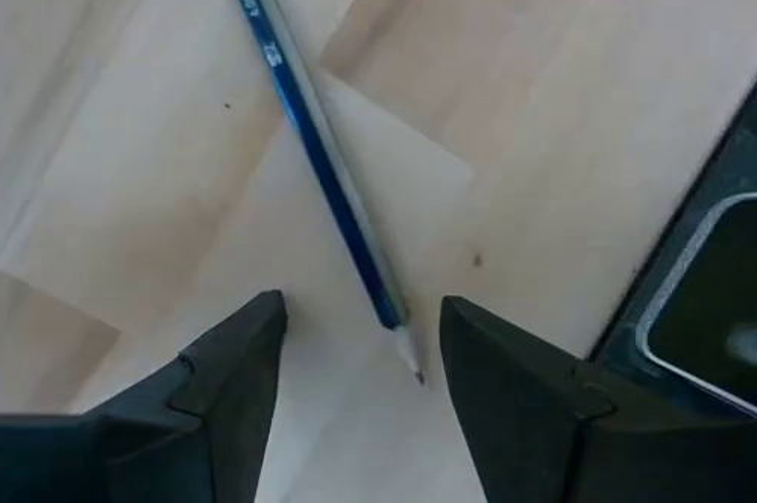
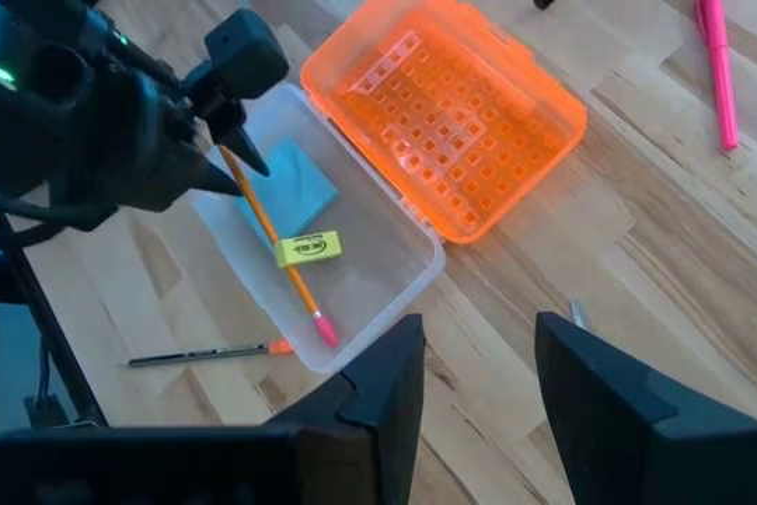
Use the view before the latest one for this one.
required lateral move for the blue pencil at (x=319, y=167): left
